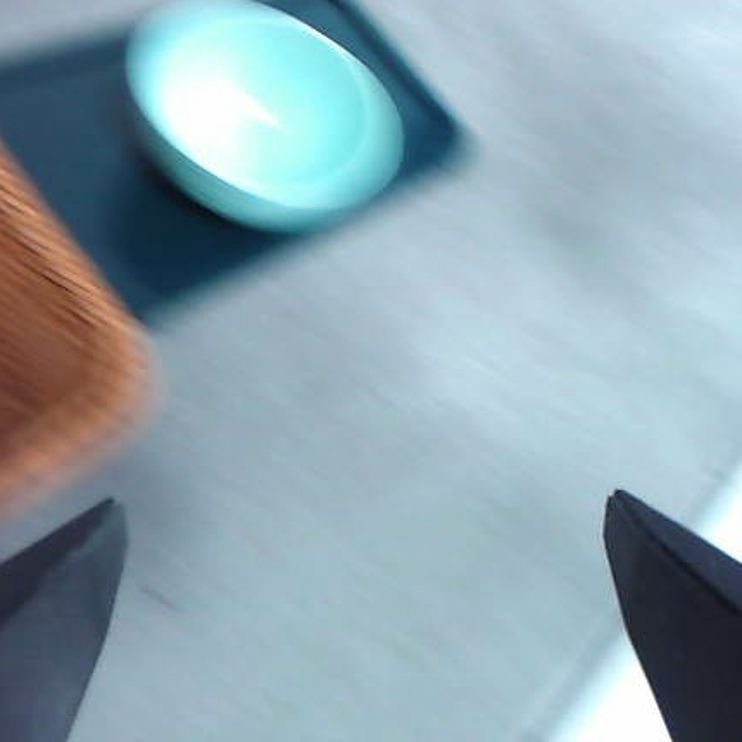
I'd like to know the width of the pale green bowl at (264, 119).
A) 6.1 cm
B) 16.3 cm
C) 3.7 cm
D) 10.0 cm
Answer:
B
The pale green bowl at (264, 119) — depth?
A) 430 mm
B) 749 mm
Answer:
A
